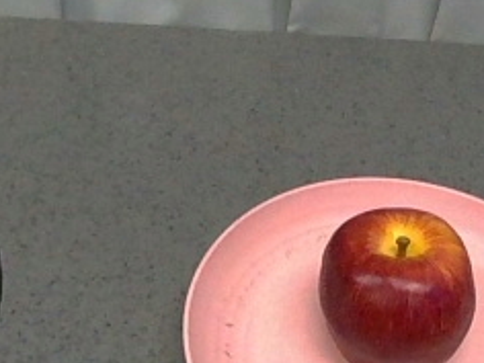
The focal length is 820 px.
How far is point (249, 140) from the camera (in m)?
0.59
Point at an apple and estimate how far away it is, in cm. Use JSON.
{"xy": [396, 294], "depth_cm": 37.7}
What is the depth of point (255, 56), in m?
0.69
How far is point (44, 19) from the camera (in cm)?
72.2
